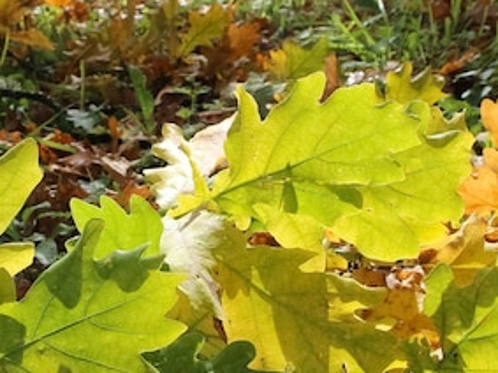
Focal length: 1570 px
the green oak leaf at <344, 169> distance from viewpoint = 68.4 centimetres
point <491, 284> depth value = 71.0 centimetres
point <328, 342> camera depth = 68.6 centimetres
